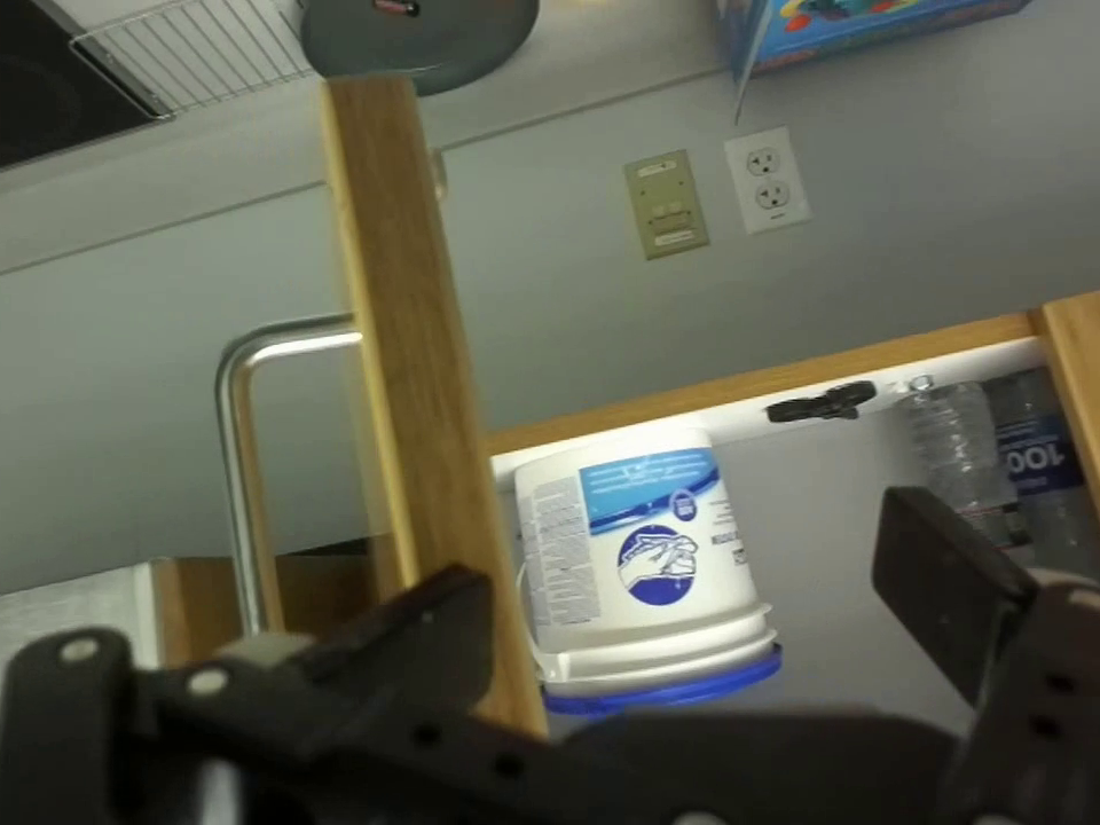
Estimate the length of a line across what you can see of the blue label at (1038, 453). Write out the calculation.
Real span ≈ 5.9 cm
Endpoints: (1031, 420), (1047, 492)
Apparent span = √((1047 - 1031)² + (492 - 420)²) = 74 px
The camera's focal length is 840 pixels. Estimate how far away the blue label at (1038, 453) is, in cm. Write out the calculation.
Depth = focal length · real span / apparent span = 840 · 5.9 / 74 = 67.0 cm
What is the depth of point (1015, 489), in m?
0.706
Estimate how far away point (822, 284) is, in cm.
90.1
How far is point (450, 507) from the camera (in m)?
0.149
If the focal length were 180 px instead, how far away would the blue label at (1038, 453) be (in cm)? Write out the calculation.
Depth = focal length · real span / apparent span = 180 · 5.9 / 74 = 14.4 cm
